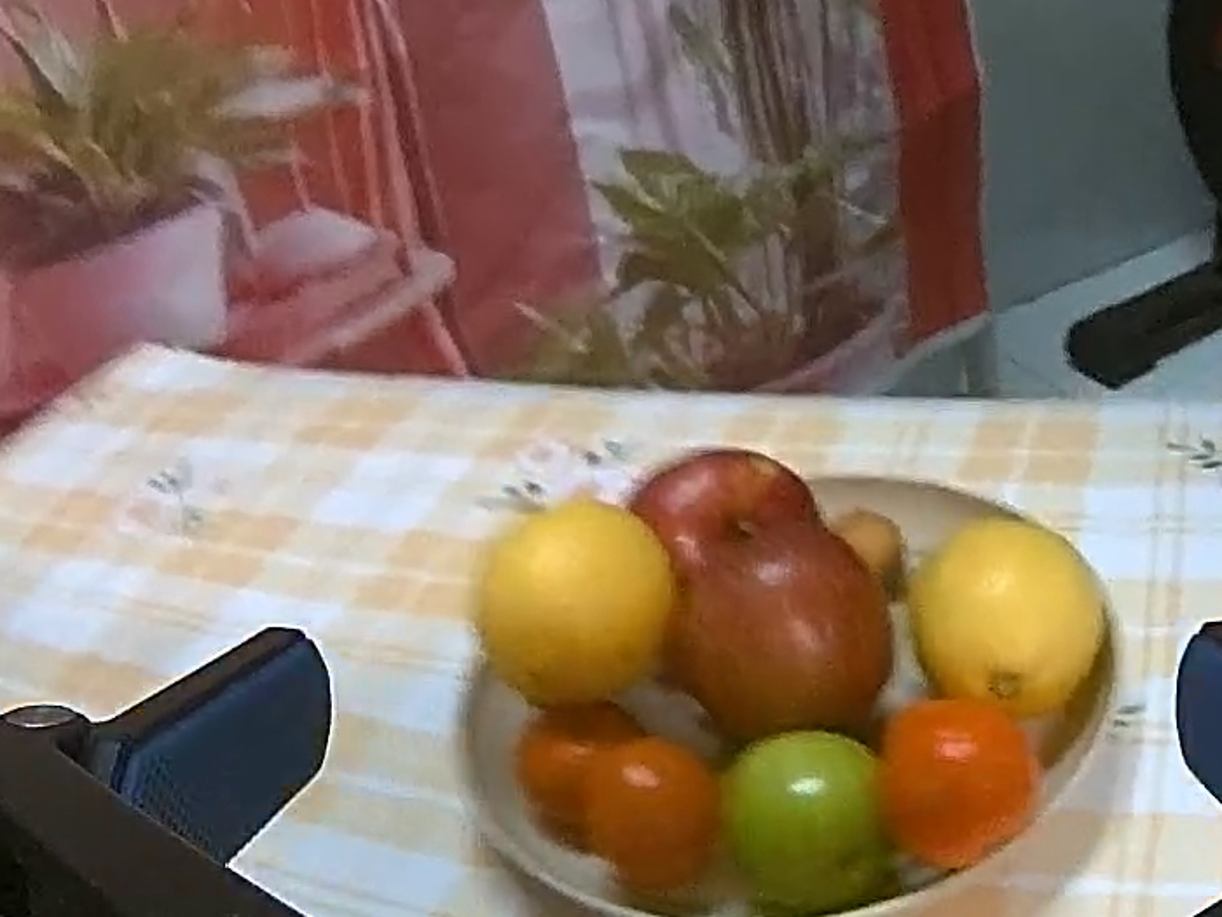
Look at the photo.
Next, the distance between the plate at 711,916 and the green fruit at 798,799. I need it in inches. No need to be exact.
About 2 inches
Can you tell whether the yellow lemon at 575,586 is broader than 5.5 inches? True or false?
False
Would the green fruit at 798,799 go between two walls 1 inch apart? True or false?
False
